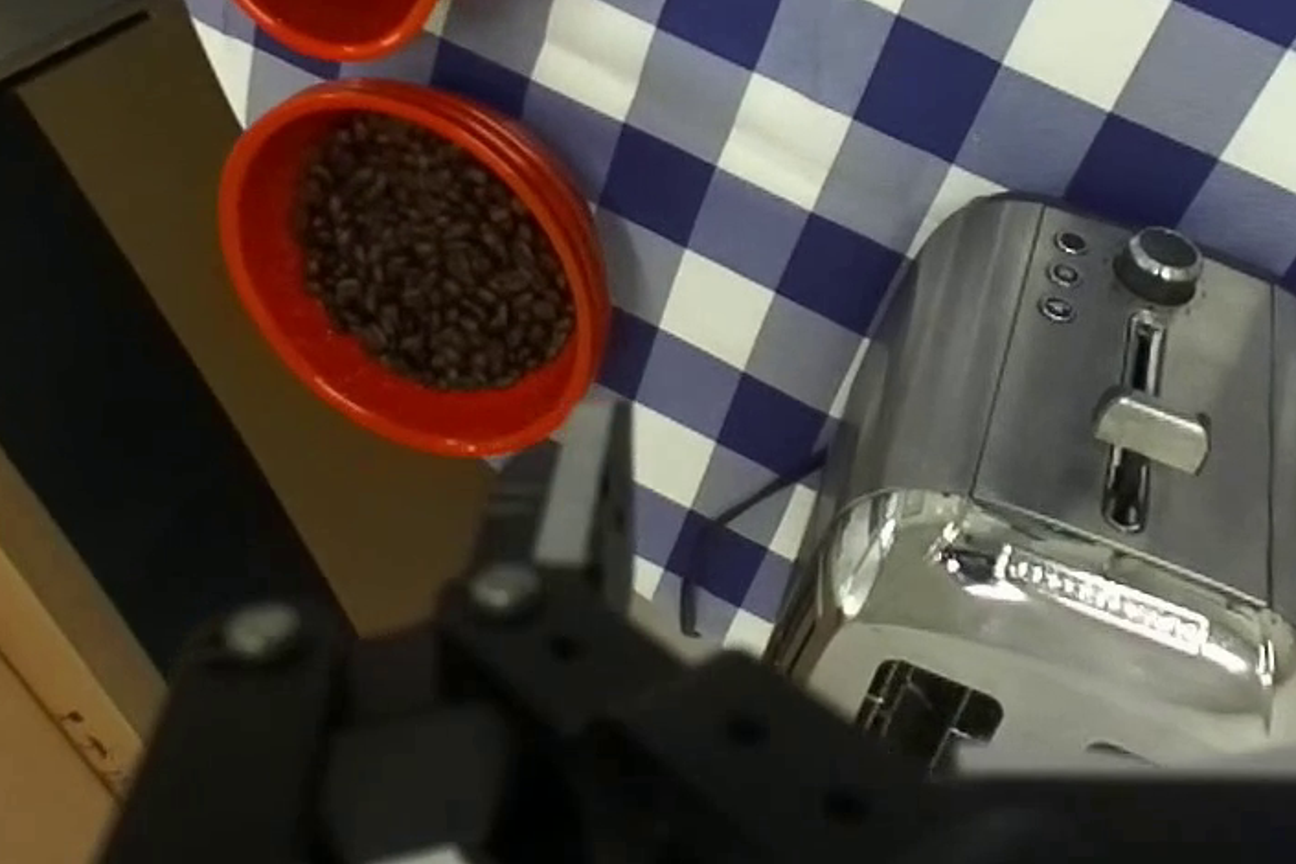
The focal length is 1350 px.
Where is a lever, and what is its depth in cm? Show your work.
Location: (1155, 431)
Edges: (1103, 410), (1209, 451)
Apparent size = sqrt((1209 - 1103)^2 + (451 - 410)^2) = 114 px
True size: about 3.0 cm
Depth = focal length * true size / apparent size = 1350 * 3.0 / 114 = 35.5 cm
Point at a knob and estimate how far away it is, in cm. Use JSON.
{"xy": [1157, 267], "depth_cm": 43.2}
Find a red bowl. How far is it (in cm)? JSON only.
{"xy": [401, 409], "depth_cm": 56.3}
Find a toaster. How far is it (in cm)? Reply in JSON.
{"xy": [1054, 500], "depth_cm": 36.7}
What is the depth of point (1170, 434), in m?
0.36
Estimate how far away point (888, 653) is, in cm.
37.1
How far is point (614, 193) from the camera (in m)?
0.55
